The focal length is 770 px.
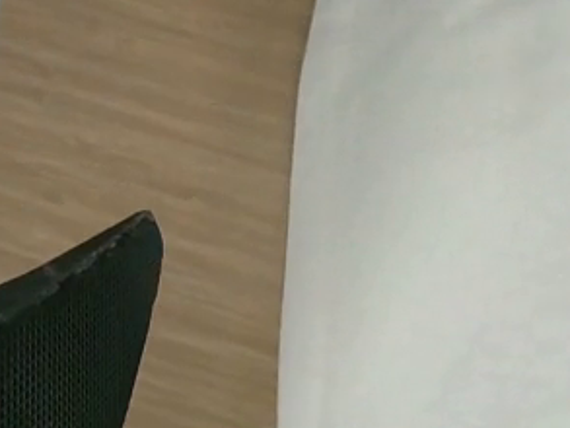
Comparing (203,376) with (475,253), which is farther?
(203,376)

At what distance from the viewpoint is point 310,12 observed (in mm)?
368

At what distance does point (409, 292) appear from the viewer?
39.3cm

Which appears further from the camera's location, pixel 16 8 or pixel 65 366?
pixel 16 8

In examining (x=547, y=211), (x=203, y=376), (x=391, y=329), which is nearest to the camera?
(x=547, y=211)

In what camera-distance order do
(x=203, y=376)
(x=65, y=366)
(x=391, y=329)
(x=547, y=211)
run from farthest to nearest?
1. (x=203, y=376)
2. (x=391, y=329)
3. (x=547, y=211)
4. (x=65, y=366)

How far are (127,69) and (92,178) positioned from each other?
0.202 feet

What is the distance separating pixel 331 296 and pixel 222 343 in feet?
0.217

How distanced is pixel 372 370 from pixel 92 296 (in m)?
0.306

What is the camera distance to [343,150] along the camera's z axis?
382 mm

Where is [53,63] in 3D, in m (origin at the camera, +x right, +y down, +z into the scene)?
(-0.117, -0.078, 0.409)

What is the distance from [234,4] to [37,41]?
10.6 cm

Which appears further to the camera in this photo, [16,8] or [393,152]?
[16,8]

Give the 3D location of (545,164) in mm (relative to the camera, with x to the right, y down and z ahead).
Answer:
(127, -24, 358)

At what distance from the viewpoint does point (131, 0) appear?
15.33 inches

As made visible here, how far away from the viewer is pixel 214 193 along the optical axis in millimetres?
405

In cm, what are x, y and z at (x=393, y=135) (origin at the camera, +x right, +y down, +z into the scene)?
(5.4, -3.9, 37.3)

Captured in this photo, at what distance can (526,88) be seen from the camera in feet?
1.150

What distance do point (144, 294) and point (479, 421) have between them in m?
0.302

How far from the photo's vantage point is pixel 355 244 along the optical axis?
393 millimetres

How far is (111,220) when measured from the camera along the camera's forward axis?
0.424 meters

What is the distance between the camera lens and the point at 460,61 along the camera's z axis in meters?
0.355

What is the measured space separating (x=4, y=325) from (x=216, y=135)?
0.995 ft
